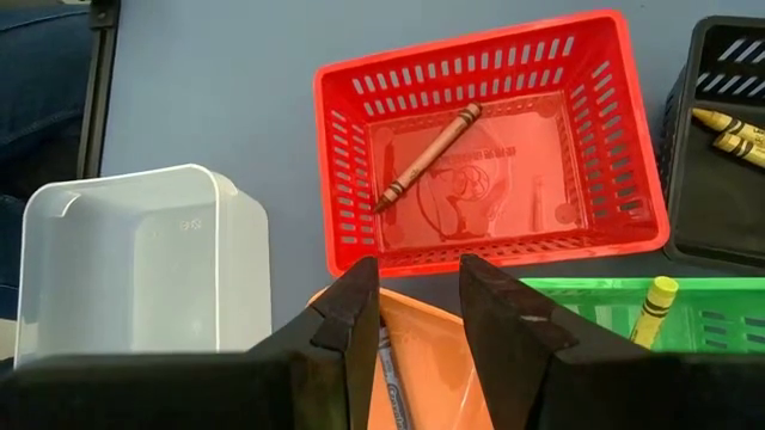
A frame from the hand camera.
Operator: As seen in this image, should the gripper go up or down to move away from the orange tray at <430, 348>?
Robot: Up.
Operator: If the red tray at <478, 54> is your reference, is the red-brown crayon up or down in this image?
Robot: Down.
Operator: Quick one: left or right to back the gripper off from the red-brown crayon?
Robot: Left.
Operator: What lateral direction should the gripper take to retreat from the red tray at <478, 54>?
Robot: Left.
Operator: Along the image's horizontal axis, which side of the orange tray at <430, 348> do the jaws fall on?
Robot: Left.
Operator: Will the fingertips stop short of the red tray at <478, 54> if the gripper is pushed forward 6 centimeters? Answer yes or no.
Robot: Yes.
